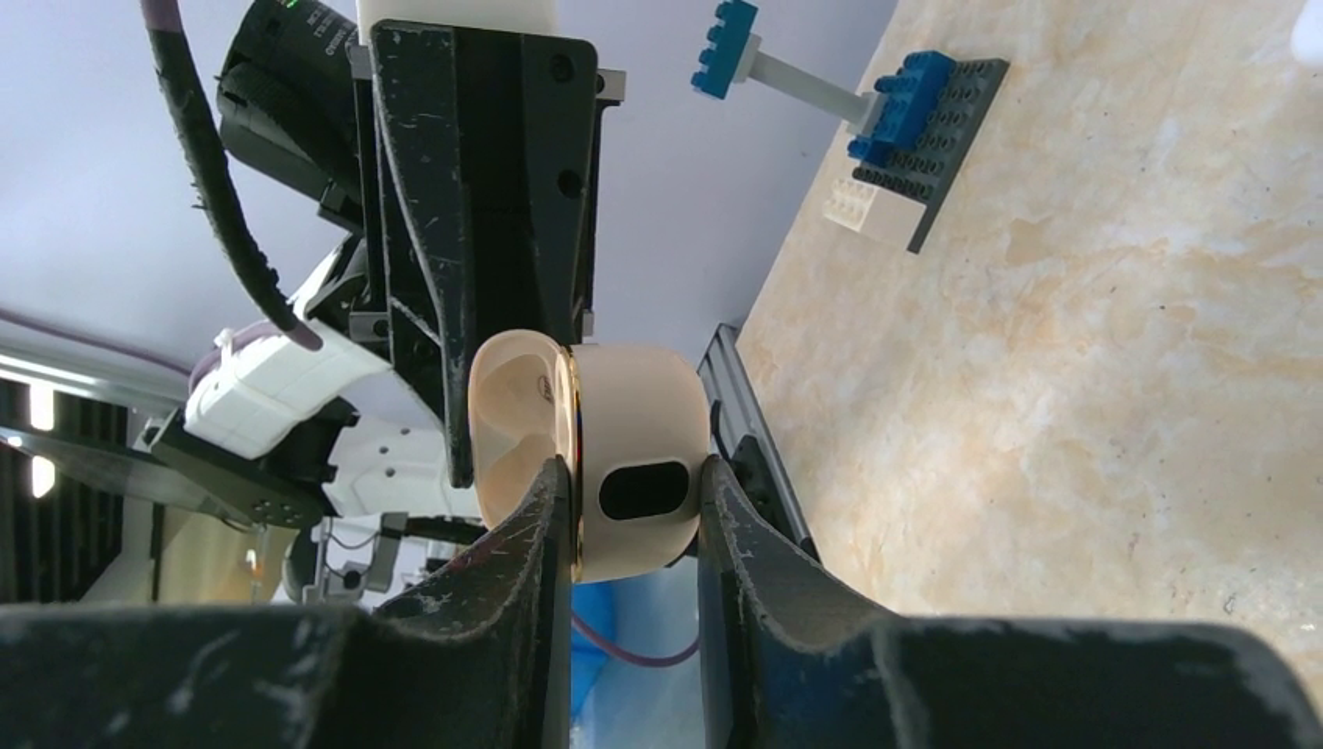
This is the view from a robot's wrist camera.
The longest visible dimension of the dark oval port is 2 cm.
The segment joining the dark oval port located at (641, 489) and the dark plate located at (921, 133) has a length of 44 cm.
The dark oval port lies at roughly 13 cm from the camera.
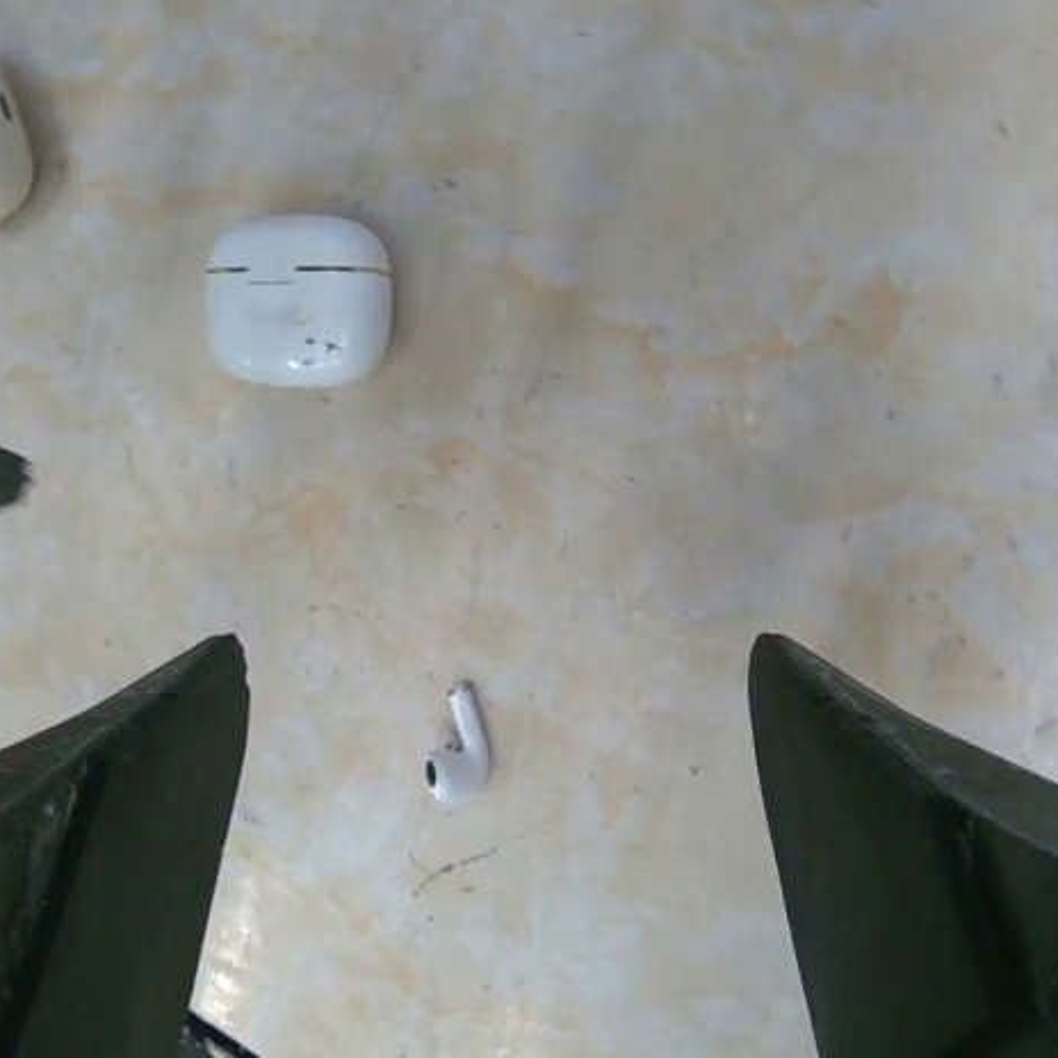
The segment joining the tiny glossy white earbud located at (457, 746) and the smooth white charging case located at (299, 302) has a length of 13 cm.
The tiny glossy white earbud lies at roughly 28 cm from the camera.
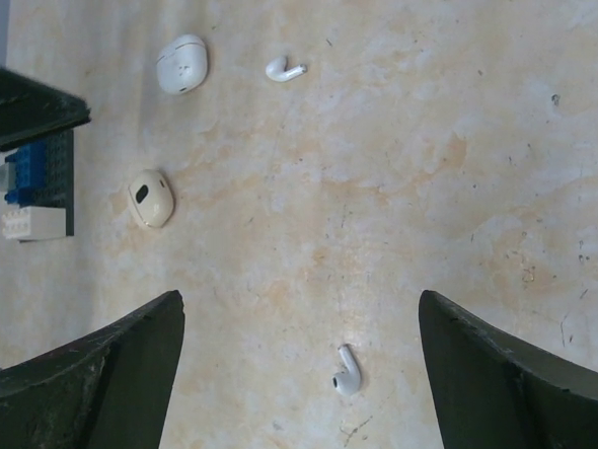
The segment joining the closed white case located at (181, 65) and the cream case located at (150, 198) has a length of 12 cm.
The cream case located at (150, 198) lies at roughly 39 cm from the camera.
